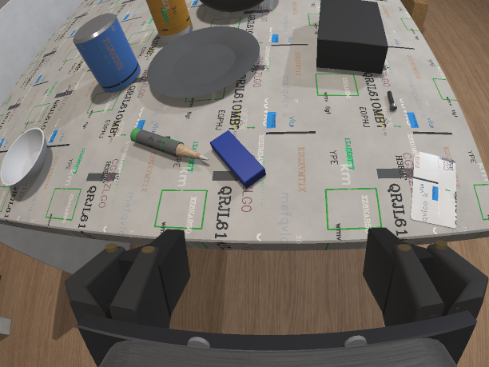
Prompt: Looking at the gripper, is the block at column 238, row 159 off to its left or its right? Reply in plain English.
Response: Left, judging by the image.

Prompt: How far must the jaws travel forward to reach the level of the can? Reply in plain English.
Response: That'd be 26.2 cm.

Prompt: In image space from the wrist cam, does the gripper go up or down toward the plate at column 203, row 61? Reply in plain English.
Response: Move the hand up.

